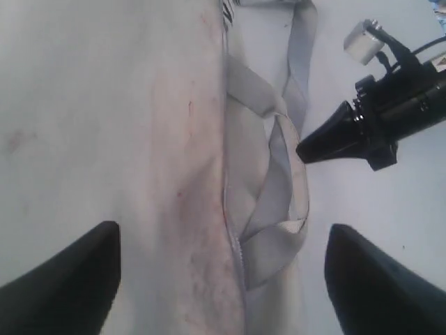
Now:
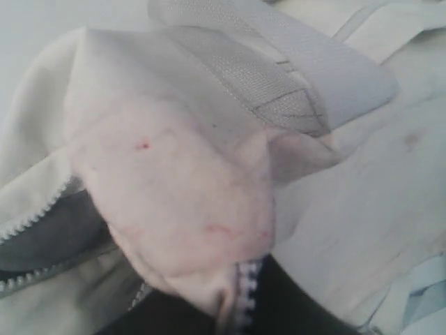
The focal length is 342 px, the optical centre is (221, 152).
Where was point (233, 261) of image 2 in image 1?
moved
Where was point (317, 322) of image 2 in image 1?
on the gripper
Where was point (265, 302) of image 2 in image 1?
on the gripper
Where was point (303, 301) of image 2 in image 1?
on the gripper
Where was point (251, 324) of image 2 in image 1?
on the gripper
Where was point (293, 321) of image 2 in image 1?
on the gripper
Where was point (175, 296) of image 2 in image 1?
on the gripper
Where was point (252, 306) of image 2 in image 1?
on the gripper
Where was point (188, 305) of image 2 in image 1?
on the gripper
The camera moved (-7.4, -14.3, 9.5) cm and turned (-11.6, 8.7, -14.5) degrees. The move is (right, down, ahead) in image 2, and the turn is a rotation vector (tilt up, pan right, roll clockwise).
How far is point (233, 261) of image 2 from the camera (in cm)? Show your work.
Same point in image 1: it moved, so can't triangulate
Depth by eye ≈ 8.1 cm
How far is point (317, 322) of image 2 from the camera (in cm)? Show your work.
Same point in image 1: it moves with the camera, so can't triangulate
Depth by eye ≈ 6.5 cm
